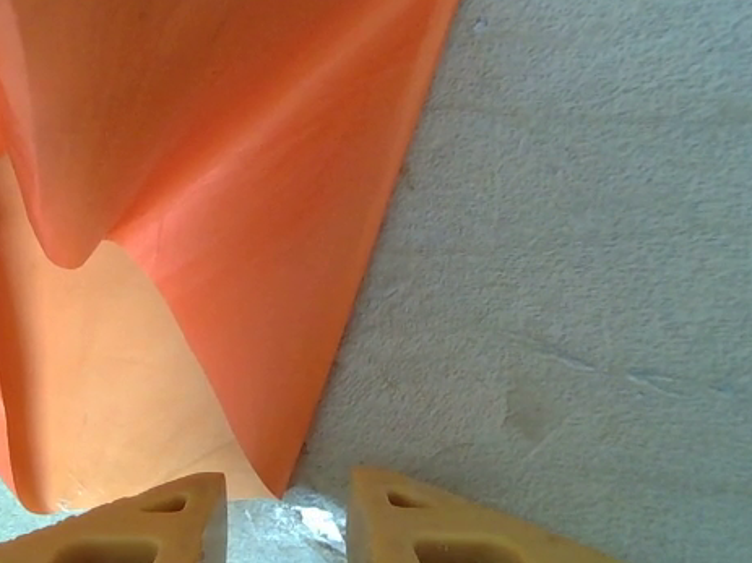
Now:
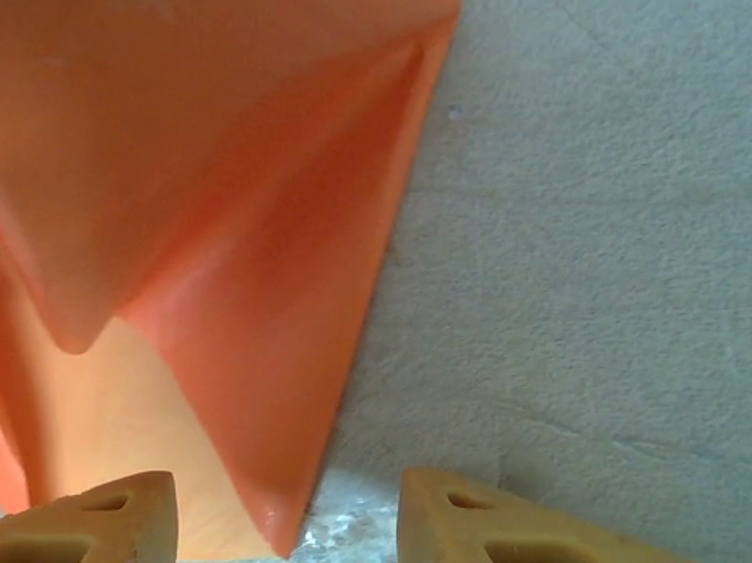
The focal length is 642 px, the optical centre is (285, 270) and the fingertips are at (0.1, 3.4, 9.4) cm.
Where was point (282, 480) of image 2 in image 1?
[277, 418]
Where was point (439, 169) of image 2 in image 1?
[460, 86]
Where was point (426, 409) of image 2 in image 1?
[432, 342]
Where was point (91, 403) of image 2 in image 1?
[79, 335]
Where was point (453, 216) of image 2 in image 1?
[473, 136]
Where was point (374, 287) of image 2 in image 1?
[384, 212]
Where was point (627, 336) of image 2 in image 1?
[650, 263]
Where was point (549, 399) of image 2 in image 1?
[563, 331]
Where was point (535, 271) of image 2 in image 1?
[556, 194]
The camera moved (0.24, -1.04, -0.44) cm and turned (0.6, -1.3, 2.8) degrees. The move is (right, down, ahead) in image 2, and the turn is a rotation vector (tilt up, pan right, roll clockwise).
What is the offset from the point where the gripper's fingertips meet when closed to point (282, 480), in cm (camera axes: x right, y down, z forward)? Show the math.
Match in image 1: (277, 418)
Lens distortion: small
Without the rotation = (277, 418) rotated by (-0.6, 1.3, -2.8) degrees = (299, 425)
Parallax in y = 425 − 480 = -55 px
Pixels from centre = 425 − 270 = 155 px
Depth = (focal length × move down − pixels from centre × move ahead) ÷ parallax = (642 × (-1.04) − 155 × (-0.44)) ÷ (-55) = (-667.68 − (-68.2)) ÷ (-55) = -599.48 ÷ (-55) = 10.9 cm
Right of the camera = (x − centre x) × depth ÷ focal length = (282 − 285) × 10.9 ÷ 642 = -0.1 cm
Down from the camera = (y − centre y) × depth ÷ focal length = (480 − 270) × 10.9 ÷ 642 = 3.6 cm
From the fingertips = (right, down, depth) − fingertips = (-0.1, 3.6, 10.9) − (0.1, 3.4, 9.4) = (-0.2, 0.2, 1.5) cm
If I closed now, would that point be between the fingertips? maybe
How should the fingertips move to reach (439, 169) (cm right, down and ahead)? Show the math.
Match in image 1: (460, 86)
Lens distortion: small
Without the rotation = (460, 86) rotated by (-0.6, 1.3, -2.8) degrees = (466, 83)
Parallax in y = 83 − 169 = -86 px
Pixels from centre = 83 − 270 = -187 px
Depth = (focal length × move down − pixels from centre × move ahead) ÷ parallax = (642 × (-1.04) − (-187) × (-0.44)) ÷ (-86) = (-667.68 − 82.28) ÷ (-86) = -749.96 ÷ (-86) = 8.7 cm
Right of the camera = (x − centre x) × depth ÷ focal length = (439 − 285) × 8.7 ÷ 642 = 2.1 cm
Down from the camera = (y − centre y) × depth ÷ focal length = (169 − 270) × 8.7 ÷ 642 = -1.4 cm
From the fingertips = (right, down, depth) − fingertips = (2.1, -1.4, 8.7) − (0.1, 3.4, 9.4) = (2.0, -4.8, -0.7) cm
If I closed now, would that point be between the fingertips? no
